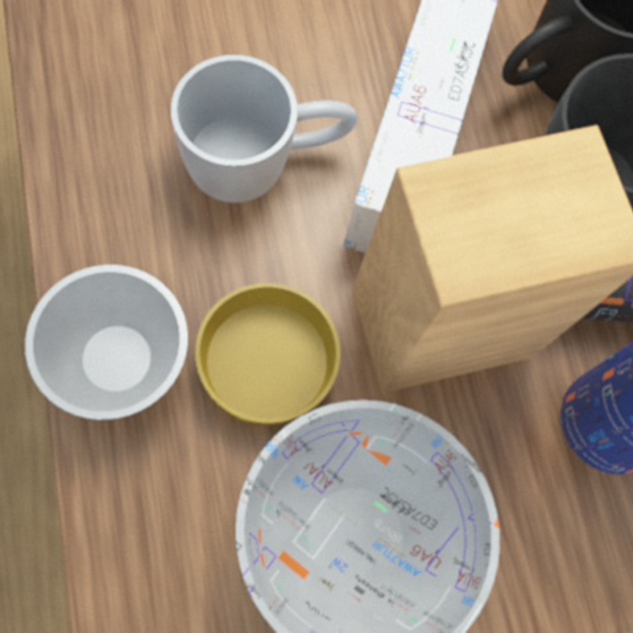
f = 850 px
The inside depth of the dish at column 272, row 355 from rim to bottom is 1 inch.
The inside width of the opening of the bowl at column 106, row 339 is 3 inches.
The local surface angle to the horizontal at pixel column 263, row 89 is 87°.
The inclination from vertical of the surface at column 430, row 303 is 0°.
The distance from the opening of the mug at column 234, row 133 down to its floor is 2 inches.
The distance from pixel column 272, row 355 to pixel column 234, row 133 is 6 inches.
